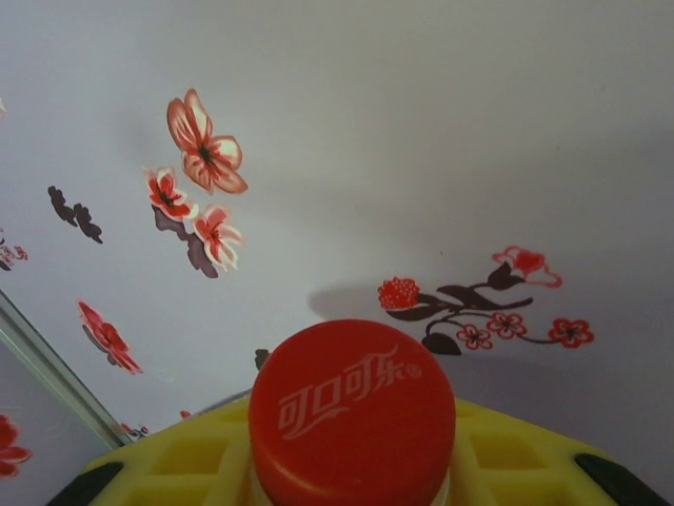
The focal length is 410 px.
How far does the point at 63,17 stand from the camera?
0.260 meters

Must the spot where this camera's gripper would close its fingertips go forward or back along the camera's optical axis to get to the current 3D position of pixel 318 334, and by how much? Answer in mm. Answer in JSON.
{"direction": "back", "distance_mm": 19}

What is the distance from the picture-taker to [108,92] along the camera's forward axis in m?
0.279

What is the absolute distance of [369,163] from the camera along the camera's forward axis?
0.219 metres

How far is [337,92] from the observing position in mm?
206

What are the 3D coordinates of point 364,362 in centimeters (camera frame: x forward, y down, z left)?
(6.8, 1.8, -0.4)

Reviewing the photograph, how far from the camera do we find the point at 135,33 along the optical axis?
242 millimetres

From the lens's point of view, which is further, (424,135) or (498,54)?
(424,135)

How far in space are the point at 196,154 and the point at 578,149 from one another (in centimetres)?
22.2

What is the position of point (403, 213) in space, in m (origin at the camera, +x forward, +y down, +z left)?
(0.227, -0.022, -0.035)

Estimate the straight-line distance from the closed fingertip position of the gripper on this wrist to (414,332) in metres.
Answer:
0.186

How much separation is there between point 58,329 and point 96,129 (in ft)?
1.304

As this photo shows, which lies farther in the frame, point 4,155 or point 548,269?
point 4,155

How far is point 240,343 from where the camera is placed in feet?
1.234

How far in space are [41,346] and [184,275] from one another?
0.434 metres

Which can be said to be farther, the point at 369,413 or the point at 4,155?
the point at 4,155

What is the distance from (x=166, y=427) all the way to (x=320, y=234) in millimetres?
486

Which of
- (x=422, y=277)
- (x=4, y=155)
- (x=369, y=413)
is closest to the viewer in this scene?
(x=369, y=413)

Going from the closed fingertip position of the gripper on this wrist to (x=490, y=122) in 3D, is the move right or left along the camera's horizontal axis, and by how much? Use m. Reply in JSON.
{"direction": "right", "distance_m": 0.065}

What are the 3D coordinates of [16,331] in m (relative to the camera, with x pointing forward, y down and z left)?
(0.604, 0.116, 0.482)

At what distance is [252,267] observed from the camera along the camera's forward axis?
1.017 ft

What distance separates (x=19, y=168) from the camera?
0.384m

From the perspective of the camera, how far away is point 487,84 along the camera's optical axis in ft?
0.570

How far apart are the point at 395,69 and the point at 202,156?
145mm

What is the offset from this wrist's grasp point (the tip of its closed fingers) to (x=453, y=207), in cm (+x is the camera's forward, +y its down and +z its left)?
(11.8, -6.0, -5.7)

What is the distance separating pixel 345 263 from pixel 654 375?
0.586ft

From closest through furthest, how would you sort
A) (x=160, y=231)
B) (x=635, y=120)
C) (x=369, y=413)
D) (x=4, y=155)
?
1. (x=369, y=413)
2. (x=635, y=120)
3. (x=160, y=231)
4. (x=4, y=155)
